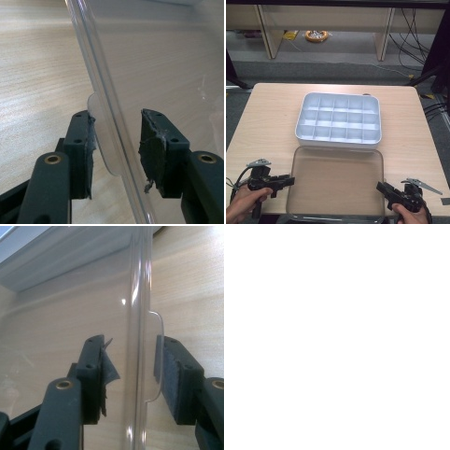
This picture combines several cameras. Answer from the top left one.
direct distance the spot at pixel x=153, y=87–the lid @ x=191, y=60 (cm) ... 9.1
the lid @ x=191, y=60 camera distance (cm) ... 24.8
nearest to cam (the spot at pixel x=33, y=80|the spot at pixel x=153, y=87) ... spot at pixel x=33, y=80
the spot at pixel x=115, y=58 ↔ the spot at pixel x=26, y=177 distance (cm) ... 11.8
